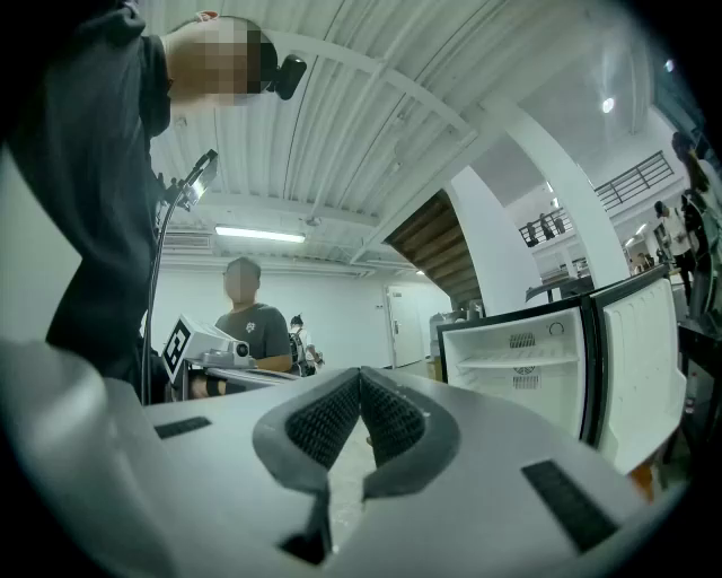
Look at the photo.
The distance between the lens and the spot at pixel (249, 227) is 1921 mm.
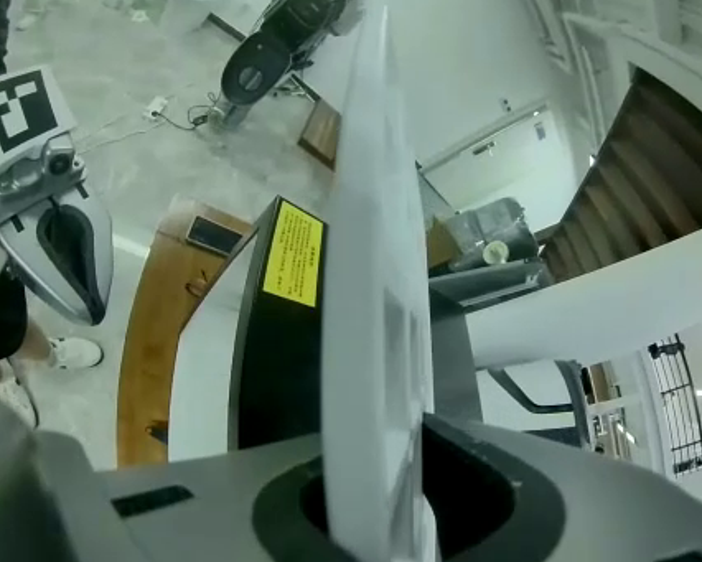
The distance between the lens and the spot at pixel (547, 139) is 2557 mm.
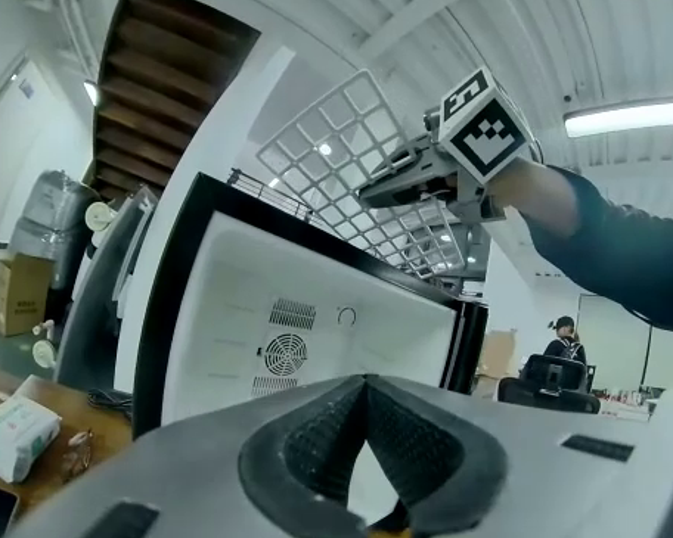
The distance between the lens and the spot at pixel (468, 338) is 346 mm.
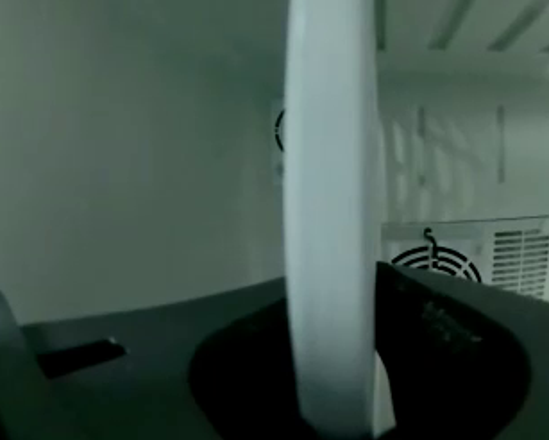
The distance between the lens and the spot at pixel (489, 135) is 142 mm.
